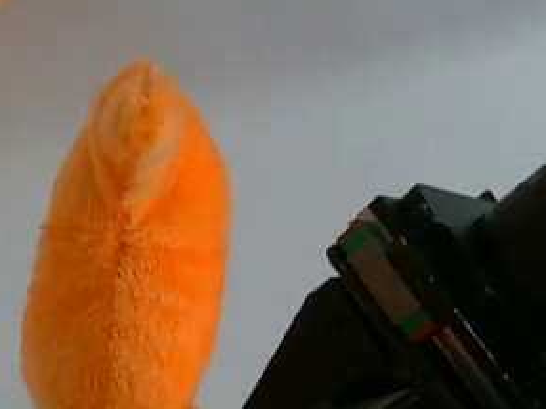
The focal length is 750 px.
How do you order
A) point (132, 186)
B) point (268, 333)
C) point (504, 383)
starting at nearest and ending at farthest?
point (132, 186) → point (504, 383) → point (268, 333)

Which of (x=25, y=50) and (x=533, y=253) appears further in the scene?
(x=25, y=50)

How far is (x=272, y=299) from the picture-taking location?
2.029ft

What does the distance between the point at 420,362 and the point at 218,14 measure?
53.0cm

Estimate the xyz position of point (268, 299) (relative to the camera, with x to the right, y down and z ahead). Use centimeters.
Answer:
(-0.5, 7.8, 61.8)

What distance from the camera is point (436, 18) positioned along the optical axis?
2.193 ft

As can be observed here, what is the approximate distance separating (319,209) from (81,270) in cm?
54.0

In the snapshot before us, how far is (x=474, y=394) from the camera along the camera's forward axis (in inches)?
6.42

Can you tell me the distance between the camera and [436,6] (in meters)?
0.670

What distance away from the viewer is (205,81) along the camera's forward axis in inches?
25.26

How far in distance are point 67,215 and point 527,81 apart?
61.9cm

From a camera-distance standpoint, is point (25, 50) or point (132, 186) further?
point (25, 50)

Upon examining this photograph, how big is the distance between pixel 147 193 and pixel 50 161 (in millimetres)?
545

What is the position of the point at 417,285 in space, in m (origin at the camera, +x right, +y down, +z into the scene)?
(0.031, 0.018, 0.168)

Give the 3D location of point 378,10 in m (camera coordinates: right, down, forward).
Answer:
(0.084, -0.158, 0.665)

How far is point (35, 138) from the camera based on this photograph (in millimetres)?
618

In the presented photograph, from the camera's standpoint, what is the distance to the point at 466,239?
0.182 meters

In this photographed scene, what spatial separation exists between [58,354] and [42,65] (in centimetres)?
57.5

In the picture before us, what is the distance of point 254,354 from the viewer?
609 millimetres

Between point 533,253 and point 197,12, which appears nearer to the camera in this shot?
point 533,253

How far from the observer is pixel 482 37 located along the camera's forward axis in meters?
0.669

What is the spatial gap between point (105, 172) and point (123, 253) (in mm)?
11

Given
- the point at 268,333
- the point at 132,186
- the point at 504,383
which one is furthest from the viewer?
the point at 268,333
